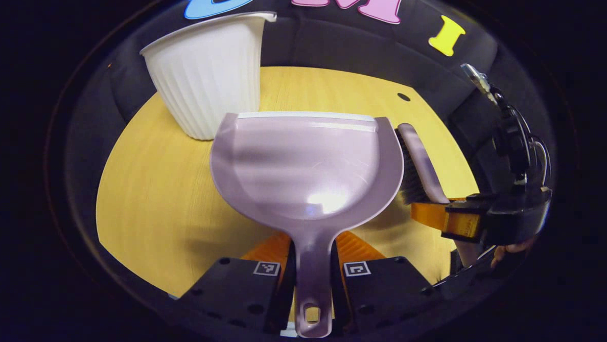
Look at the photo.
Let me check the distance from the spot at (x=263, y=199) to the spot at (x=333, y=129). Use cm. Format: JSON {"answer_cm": 10.8}
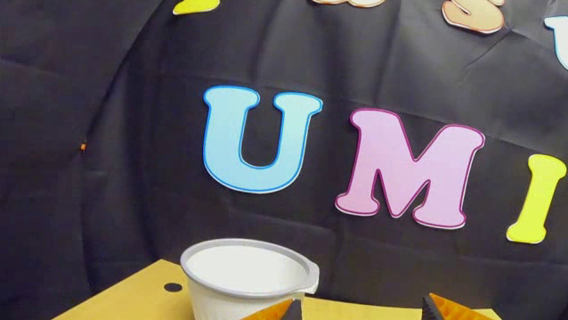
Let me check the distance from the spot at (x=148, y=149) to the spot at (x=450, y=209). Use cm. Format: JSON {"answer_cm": 90.5}
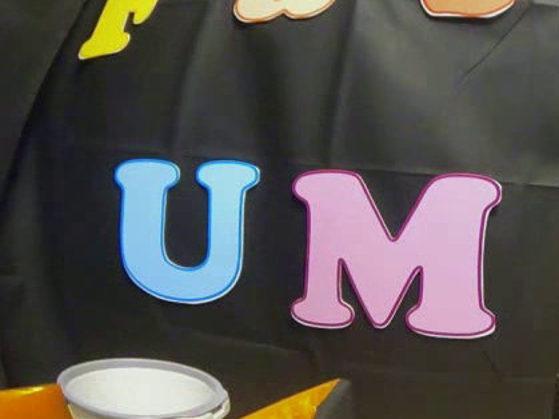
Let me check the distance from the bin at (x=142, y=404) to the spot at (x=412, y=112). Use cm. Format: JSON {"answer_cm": 68.8}
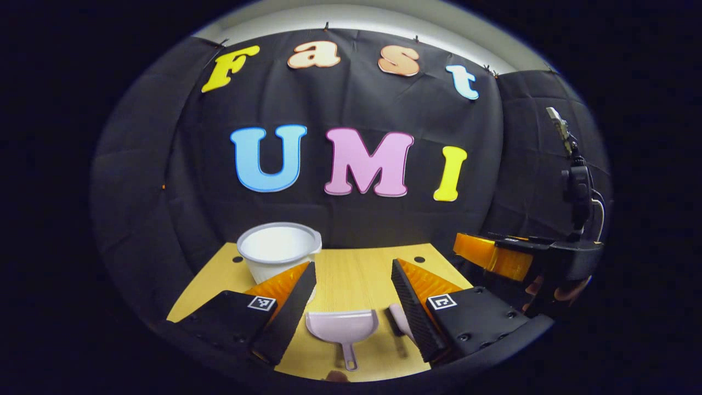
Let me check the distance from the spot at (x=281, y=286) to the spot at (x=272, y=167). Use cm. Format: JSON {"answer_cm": 45.0}
